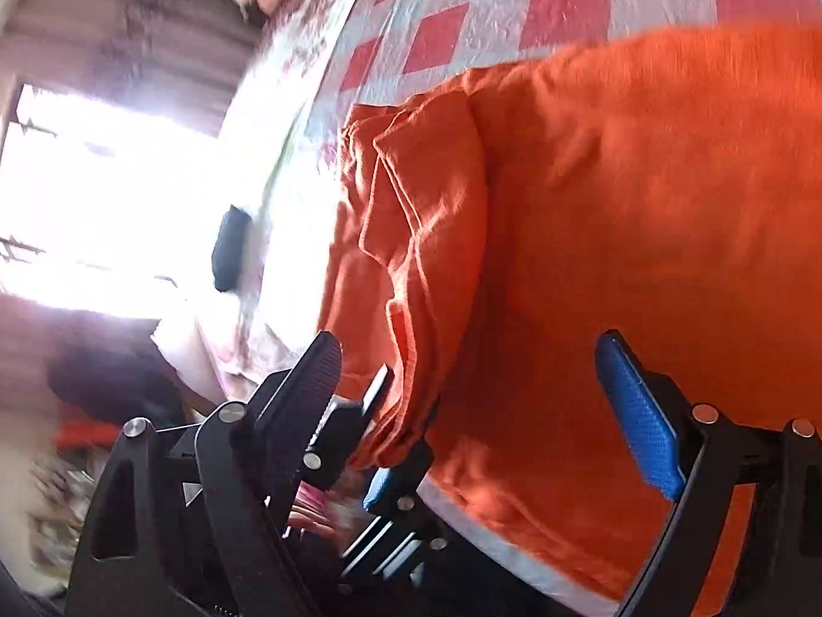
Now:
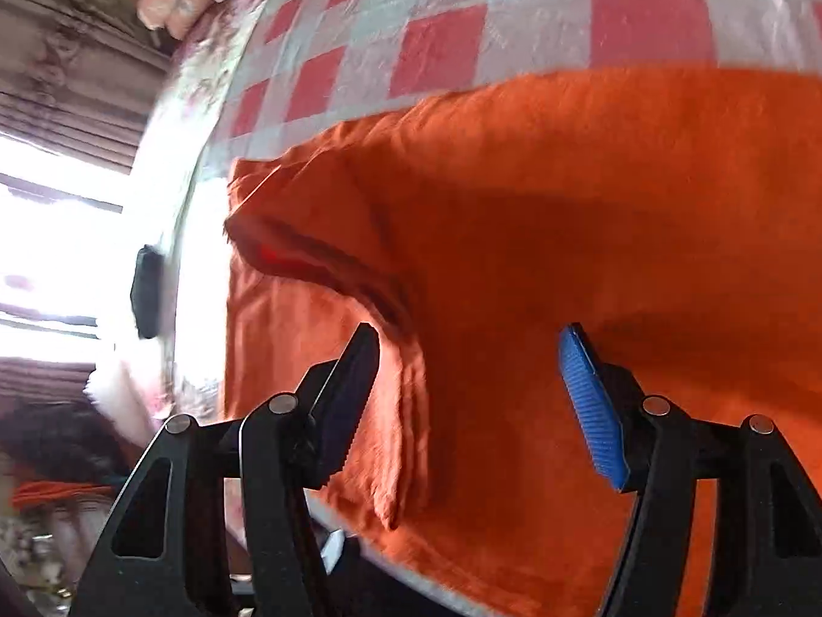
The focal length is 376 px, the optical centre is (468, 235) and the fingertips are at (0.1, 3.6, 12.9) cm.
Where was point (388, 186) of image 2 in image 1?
[523, 126]
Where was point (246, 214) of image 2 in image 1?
[364, 156]
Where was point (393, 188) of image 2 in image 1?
[528, 128]
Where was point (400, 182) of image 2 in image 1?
[537, 123]
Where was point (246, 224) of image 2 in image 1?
[363, 166]
